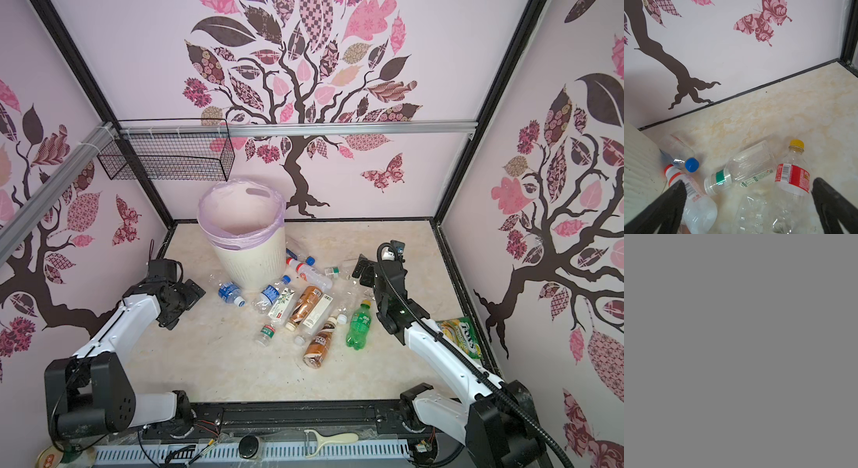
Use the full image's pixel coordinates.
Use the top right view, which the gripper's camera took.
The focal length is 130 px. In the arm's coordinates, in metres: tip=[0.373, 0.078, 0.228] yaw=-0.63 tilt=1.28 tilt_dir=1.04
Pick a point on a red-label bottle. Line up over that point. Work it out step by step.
Red-label bottle: at (792, 177)
Spot straight below the gripper: (784, 226)
Offset right in the picture ≈ 0.033 m
Offset up in the picture ≈ 0.054 m
Picture right, in the arm's axes = (cos(yaw), sin(yaw)) = (cos(-0.63), sin(-0.63)) = (0.808, -0.589)
Picture up, in the arm's axes = (-sin(yaw), cos(yaw)) = (0.589, 0.808)
Move = offset right · picture right + offset up · picture up = 0.033 · (0.808, -0.589) + 0.054 · (0.589, 0.808) = (0.058, 0.024) m
New position = tip + move = (0.373, 0.078) + (0.058, 0.024) = (0.431, 0.102) m
Distance to move = √(0.058² + 0.024²) = 0.063 m
Lined up already (within 0.02 m)? 0.063 ≥ 0.02, so no
